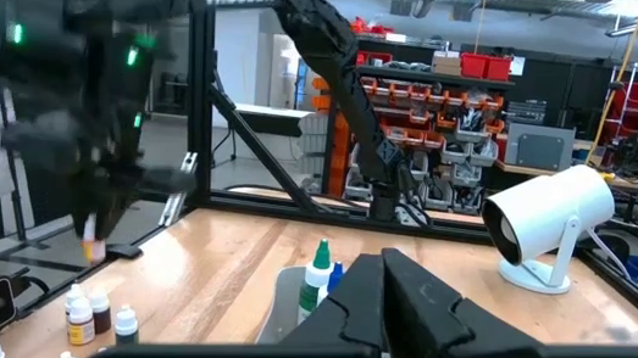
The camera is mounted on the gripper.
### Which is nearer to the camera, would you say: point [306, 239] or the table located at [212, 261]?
table located at [212, 261]

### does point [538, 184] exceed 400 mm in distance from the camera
Yes

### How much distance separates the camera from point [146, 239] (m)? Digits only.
0.620

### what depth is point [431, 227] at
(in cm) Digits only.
72.2

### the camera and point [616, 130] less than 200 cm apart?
No

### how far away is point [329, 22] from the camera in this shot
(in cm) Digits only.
53.5

